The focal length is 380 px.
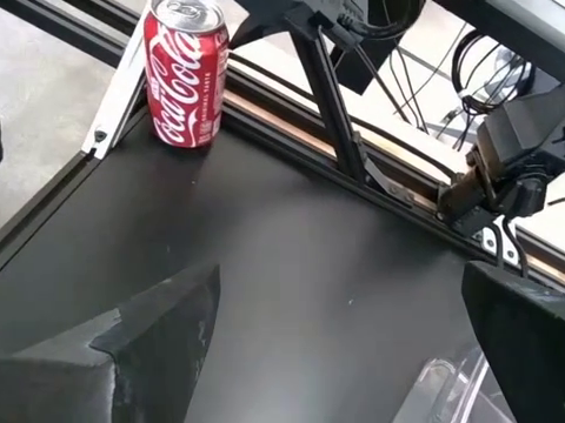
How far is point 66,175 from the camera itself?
0.328m

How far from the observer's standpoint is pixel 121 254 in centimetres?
30.9

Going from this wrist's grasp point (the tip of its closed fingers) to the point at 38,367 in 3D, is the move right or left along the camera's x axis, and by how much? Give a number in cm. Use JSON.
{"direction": "left", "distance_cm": 4.5}

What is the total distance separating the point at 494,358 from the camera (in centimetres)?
8.8

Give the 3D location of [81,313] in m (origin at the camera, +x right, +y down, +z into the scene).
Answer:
(-0.142, 0.072, 0.277)

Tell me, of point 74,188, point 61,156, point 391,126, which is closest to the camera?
point 74,188

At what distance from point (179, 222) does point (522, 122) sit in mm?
328

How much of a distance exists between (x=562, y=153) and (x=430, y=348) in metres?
0.218

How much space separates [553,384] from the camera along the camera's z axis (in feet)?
0.228

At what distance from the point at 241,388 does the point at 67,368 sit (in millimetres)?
261

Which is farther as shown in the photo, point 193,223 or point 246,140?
point 246,140

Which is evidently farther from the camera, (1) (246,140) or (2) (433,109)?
(2) (433,109)

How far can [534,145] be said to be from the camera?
0.329 meters

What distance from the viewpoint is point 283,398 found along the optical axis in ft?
0.958

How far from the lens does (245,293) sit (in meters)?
0.328

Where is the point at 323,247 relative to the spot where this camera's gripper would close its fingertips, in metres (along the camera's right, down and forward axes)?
(0.024, 0.017, 0.274)

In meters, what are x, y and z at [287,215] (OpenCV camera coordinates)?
(0.006, 0.004, 0.388)

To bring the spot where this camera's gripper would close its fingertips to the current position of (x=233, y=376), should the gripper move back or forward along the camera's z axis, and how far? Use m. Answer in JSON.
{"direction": "forward", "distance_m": 0.181}

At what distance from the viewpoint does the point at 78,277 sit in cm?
28.8

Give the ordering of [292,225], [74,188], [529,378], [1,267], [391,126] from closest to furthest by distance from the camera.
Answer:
[529,378], [1,267], [74,188], [292,225], [391,126]

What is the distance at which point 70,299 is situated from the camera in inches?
10.97

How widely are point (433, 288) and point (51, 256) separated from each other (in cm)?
35.5

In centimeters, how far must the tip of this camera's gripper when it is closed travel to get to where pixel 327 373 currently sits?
23.7

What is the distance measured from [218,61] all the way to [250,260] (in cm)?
16.9

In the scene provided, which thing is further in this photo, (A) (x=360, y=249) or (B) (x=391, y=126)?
(B) (x=391, y=126)

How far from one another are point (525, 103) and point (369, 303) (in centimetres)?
24.1

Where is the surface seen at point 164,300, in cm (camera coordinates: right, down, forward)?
(-2.4, 1.8, 8.0)
